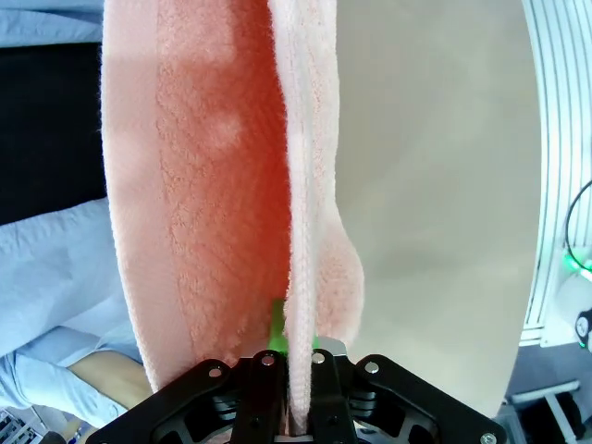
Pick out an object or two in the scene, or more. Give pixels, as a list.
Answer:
- towel [230, 186]

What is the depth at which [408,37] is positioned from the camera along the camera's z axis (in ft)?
1.231

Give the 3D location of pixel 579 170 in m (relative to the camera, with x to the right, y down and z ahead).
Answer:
(0.567, -0.114, 0.487)

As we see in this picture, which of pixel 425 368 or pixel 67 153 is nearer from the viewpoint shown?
pixel 67 153

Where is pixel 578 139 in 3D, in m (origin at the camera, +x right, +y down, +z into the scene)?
(0.559, -0.174, 0.472)

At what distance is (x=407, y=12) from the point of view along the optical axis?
14.34 inches

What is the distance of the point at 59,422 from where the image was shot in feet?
8.442

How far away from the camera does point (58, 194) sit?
13.46 inches

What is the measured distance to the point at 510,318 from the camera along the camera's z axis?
45.1cm

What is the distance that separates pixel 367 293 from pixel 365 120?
0.249 meters

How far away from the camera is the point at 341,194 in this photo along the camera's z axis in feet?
1.489

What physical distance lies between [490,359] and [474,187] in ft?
0.994

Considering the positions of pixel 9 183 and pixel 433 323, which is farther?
pixel 433 323

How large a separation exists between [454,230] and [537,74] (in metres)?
0.370

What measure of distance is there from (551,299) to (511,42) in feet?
1.755

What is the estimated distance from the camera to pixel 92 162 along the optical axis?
1.263 ft

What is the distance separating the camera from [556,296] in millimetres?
553

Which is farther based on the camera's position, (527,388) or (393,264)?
(527,388)
